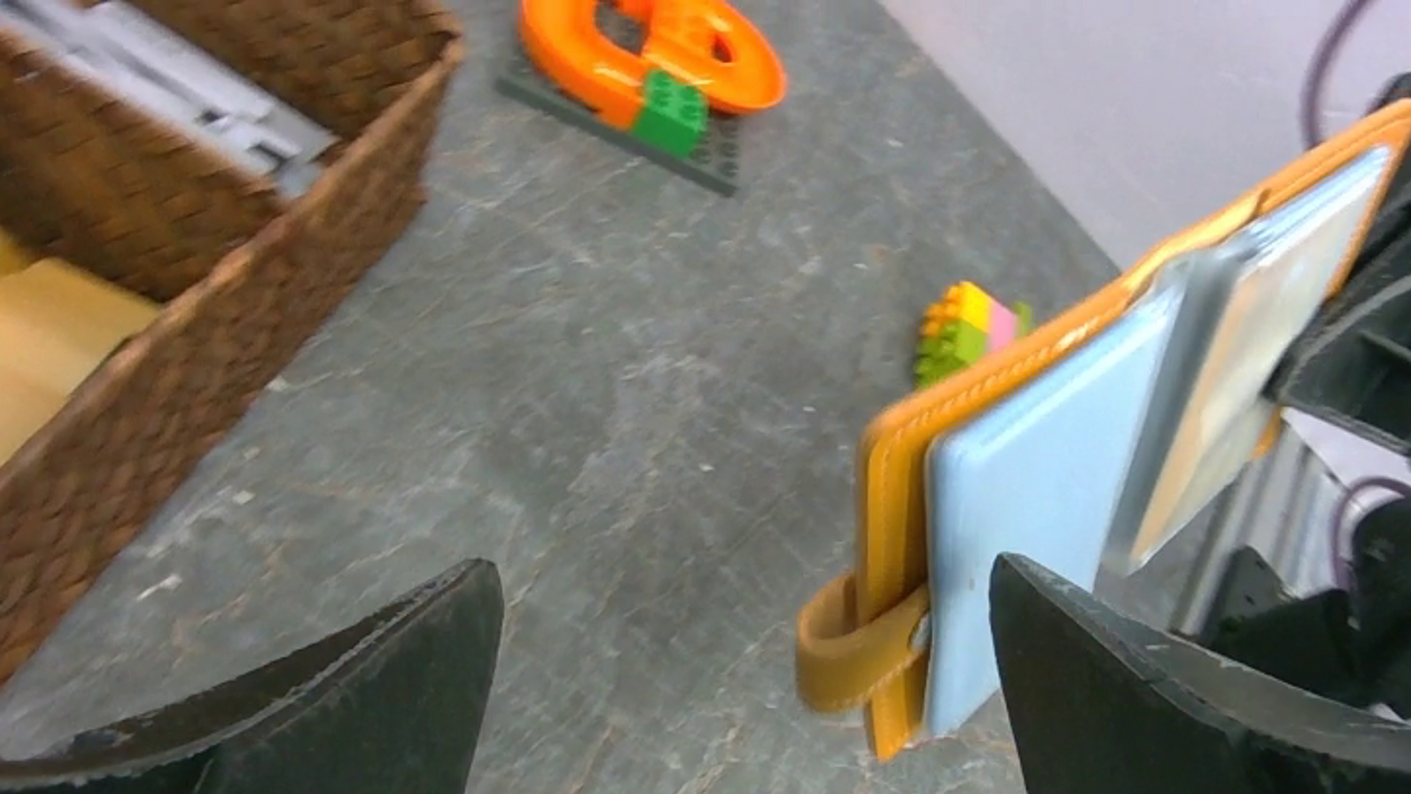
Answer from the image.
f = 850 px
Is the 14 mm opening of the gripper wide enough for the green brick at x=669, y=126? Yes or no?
No.

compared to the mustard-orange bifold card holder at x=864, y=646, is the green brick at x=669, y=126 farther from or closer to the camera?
farther

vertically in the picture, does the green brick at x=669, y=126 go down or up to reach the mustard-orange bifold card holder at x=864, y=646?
down

